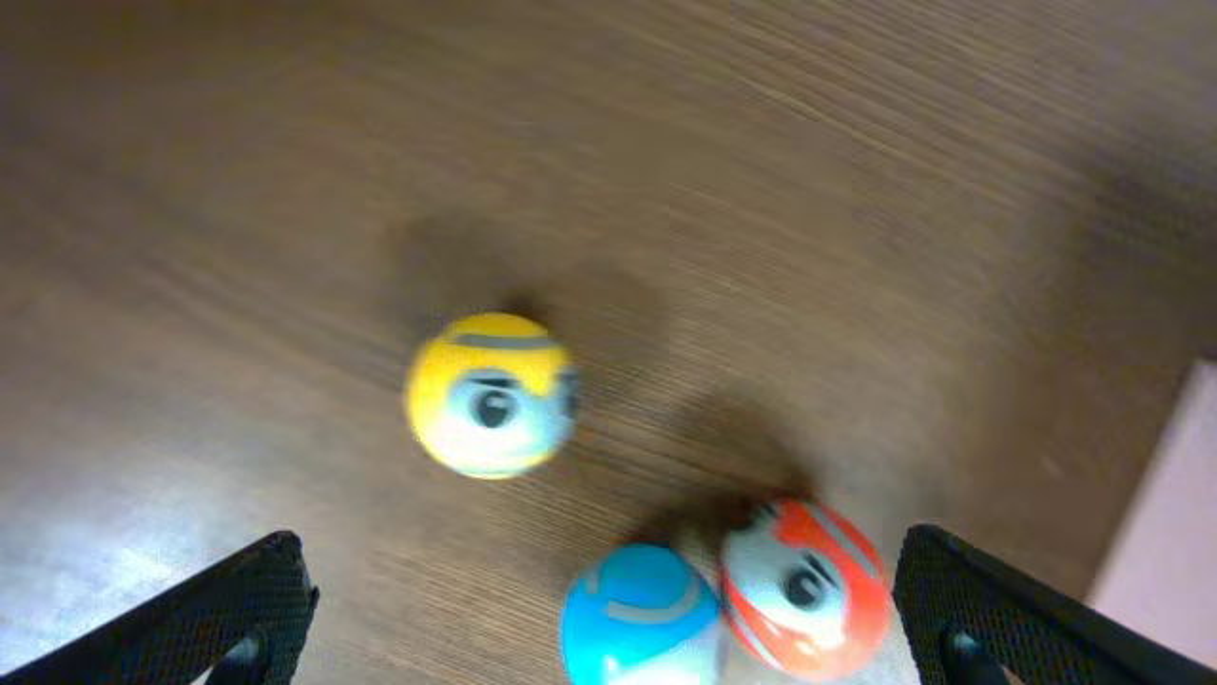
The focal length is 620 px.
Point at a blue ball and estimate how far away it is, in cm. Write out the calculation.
Position in the image: (639, 611)
Endpoints: (563, 614), (717, 614)
Apparent span = 717 - 563 = 154 px
Actual span ~ 5.3 cm
Depth = focal length * actual span / apparent span = 620 * 5.3 / 154 = 21.3 cm
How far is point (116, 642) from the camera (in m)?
0.06
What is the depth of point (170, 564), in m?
0.26
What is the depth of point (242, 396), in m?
0.25
